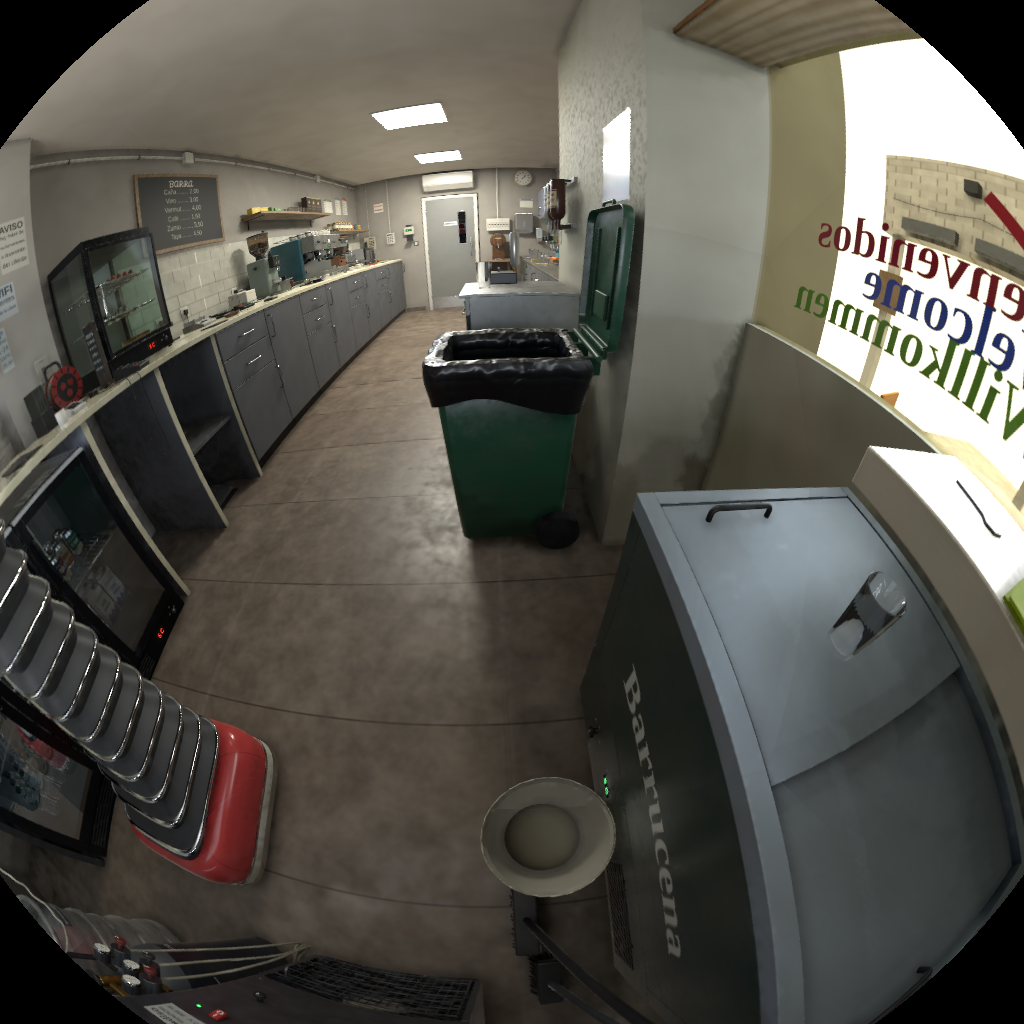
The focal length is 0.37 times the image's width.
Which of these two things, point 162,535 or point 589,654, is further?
point 162,535

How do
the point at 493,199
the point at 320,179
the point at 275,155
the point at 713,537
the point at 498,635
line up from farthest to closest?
the point at 493,199
the point at 320,179
the point at 275,155
the point at 498,635
the point at 713,537

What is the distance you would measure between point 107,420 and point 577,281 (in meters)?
2.63

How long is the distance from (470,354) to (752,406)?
104.1 centimetres

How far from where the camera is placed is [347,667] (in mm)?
1154

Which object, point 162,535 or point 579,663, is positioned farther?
point 162,535

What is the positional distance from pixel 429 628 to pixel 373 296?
446.4 cm

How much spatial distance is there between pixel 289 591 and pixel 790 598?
1.67m

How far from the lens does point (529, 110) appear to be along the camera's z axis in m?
1.96

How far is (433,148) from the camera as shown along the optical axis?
298.1 cm

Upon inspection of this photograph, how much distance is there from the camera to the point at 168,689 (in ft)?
3.16

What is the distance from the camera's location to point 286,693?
1.05m

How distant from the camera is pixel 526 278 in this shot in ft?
14.47

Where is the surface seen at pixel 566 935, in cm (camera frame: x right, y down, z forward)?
(13.9, 107.8, 51.5)

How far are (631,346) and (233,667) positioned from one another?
1819 mm

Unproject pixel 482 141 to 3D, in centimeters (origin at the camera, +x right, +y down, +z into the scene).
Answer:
(-34.2, -429.1, 287.3)

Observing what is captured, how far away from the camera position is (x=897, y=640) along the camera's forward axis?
318mm

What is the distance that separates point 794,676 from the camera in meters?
0.32

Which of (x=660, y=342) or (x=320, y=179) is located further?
(x=320, y=179)

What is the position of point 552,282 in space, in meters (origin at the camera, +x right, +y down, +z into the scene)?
(0.238, -1.347, 1.933)

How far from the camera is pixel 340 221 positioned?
4084 millimetres

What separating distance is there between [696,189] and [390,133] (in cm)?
364.8

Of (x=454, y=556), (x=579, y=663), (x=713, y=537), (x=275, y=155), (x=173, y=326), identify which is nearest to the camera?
(x=713, y=537)
